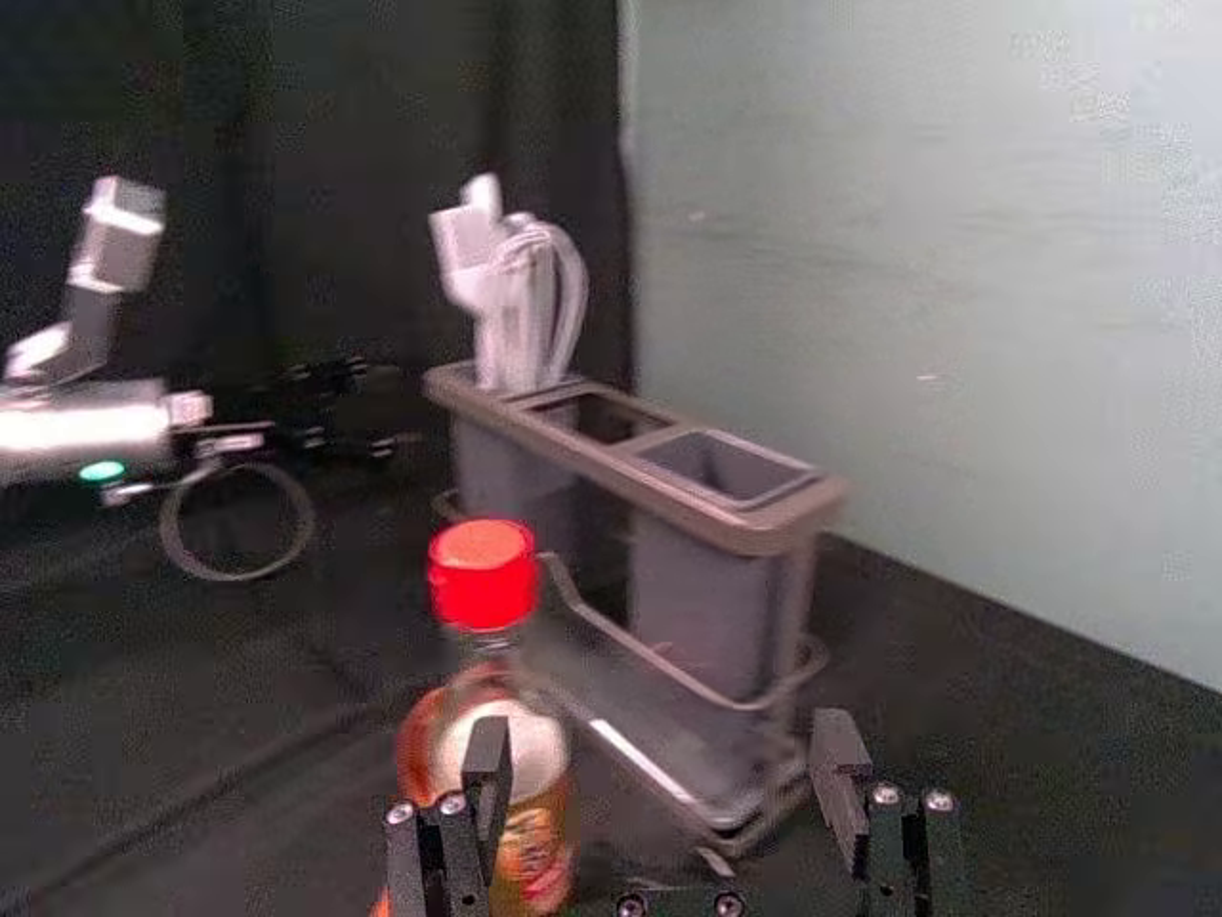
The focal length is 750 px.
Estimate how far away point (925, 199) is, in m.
0.746
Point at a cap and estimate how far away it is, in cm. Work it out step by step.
Location: (482, 562)
Edge pixels: (482, 520), (482, 629)
Size in pixels = 629 - 520 = 109 px
True size ≈ 3.4 cm
Depth = focal length · true size / size in pixels = 750 · 3.4 / 109 = 23.4 cm
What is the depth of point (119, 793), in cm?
36.7
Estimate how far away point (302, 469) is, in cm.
47.5
